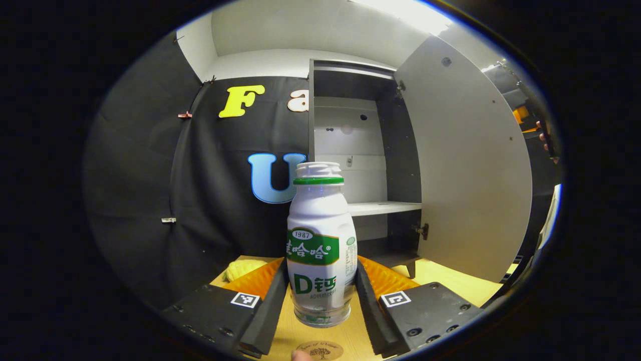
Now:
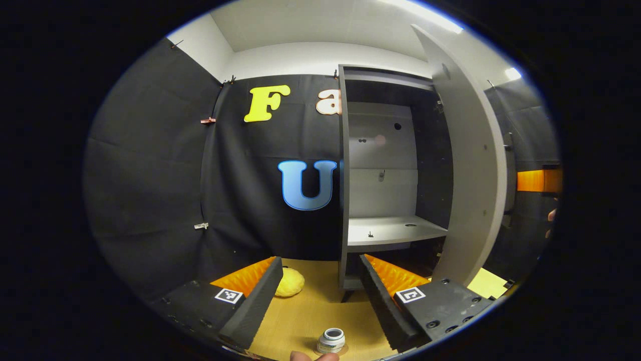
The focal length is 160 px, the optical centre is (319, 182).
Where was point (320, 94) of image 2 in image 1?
[292, 93]
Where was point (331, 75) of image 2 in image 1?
[304, 77]
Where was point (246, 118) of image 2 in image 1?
[221, 114]
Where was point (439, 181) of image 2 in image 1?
[407, 159]
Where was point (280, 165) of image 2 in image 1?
[250, 158]
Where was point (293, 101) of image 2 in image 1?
[266, 99]
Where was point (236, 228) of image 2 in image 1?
[204, 224]
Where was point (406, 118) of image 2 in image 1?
[372, 110]
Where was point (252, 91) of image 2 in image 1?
[229, 90]
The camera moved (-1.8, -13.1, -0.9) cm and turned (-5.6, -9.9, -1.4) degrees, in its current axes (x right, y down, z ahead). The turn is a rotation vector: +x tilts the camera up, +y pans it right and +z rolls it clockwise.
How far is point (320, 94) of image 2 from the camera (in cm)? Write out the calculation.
Same point in image 1: (292, 93)
Lens distortion: too large to triangulate
Depth by eye ≈ 84.7 cm
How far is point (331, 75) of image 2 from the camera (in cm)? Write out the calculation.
Same point in image 1: (304, 77)
Lens distortion: too large to triangulate
Depth by eye ≈ 86.7 cm
